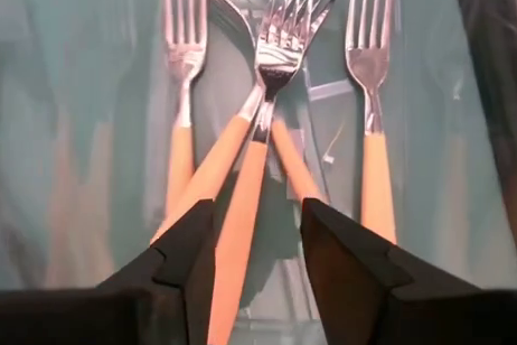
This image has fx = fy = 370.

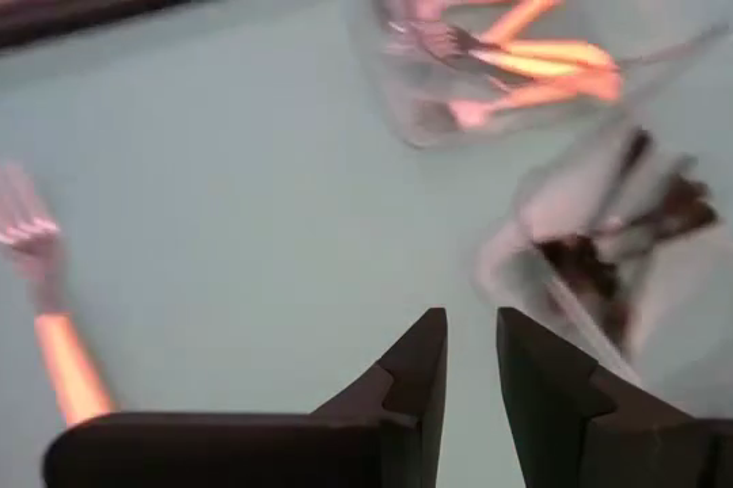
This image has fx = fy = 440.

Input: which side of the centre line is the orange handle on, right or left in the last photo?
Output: left
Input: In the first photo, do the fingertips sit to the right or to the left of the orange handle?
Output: right
